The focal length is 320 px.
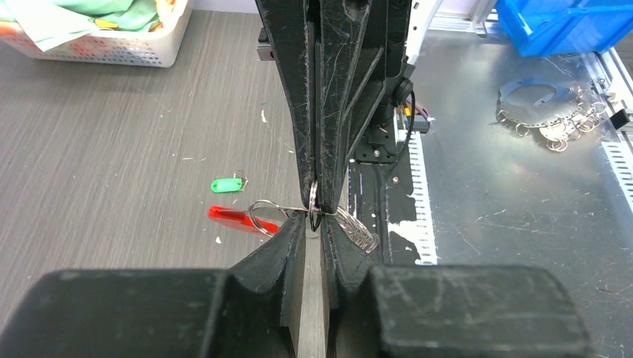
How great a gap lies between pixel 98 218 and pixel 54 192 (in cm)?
8.7

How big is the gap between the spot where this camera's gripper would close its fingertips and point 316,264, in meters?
0.327

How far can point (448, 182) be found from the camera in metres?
0.530

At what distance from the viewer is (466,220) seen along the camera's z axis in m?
0.501

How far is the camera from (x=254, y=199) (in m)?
0.502

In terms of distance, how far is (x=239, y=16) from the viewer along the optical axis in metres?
0.698

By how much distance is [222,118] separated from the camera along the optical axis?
0.570m

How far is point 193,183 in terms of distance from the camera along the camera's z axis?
20.09 inches

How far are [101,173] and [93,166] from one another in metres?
0.020

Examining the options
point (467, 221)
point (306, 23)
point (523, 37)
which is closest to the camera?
point (306, 23)

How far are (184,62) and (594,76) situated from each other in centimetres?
83.5

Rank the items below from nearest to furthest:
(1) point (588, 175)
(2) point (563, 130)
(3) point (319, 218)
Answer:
(3) point (319, 218), (1) point (588, 175), (2) point (563, 130)

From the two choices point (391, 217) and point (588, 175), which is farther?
point (588, 175)

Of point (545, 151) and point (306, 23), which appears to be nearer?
point (306, 23)

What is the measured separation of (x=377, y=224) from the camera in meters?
0.493

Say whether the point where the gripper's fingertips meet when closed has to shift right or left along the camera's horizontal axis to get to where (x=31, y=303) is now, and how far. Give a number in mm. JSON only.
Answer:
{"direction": "left", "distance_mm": 27}

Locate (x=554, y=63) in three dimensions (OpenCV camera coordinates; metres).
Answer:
(0.502, -0.248, 0.673)

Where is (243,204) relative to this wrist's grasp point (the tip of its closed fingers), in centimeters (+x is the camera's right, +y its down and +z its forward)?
(-10.9, 1.9, 34.8)

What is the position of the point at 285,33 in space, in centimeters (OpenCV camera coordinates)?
(-1.1, -5.3, 11.6)

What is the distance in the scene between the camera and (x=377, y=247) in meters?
0.475

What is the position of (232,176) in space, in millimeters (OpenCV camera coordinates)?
(-135, -7, 519)

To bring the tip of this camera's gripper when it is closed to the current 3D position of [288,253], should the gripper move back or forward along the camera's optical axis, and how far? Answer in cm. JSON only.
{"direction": "back", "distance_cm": 5.5}

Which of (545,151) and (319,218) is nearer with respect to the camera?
(319,218)

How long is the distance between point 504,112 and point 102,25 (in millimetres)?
715

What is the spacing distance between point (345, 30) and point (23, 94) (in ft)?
2.343

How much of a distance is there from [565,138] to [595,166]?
6.7 centimetres

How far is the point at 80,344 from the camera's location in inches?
1.18
